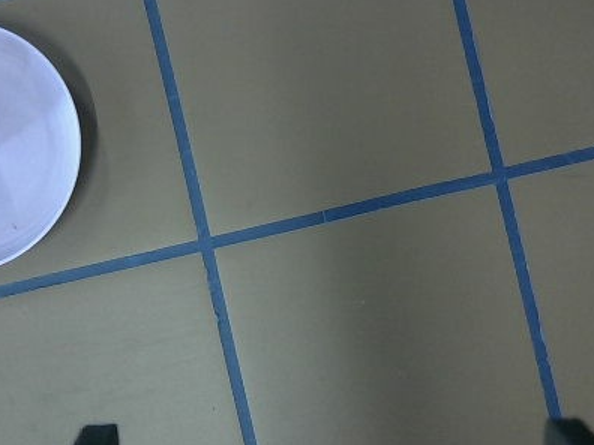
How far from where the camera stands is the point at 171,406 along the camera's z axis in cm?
56.4

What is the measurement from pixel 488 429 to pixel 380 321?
0.119 meters

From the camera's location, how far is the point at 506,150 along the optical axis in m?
0.553

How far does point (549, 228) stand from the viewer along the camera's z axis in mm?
555

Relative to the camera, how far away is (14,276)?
1.844 feet

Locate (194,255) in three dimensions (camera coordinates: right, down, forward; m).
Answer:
(-0.083, 0.026, 0.560)

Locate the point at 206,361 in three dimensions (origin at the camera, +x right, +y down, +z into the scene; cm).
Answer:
(-7.3, 11.2, 56.2)

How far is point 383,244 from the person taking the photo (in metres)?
0.557

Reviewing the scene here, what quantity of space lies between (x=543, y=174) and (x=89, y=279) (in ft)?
1.225

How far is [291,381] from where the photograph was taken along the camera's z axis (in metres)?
0.562

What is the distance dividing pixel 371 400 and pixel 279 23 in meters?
0.311

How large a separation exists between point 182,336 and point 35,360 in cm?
12.2

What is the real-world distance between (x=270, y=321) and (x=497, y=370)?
183 mm

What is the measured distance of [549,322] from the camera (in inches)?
21.96

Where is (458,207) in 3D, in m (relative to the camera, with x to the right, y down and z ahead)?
(0.128, -0.012, 0.555)

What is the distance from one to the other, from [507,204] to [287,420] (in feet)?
0.806

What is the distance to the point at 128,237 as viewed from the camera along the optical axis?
560 mm

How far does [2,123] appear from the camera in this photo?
55.4 centimetres
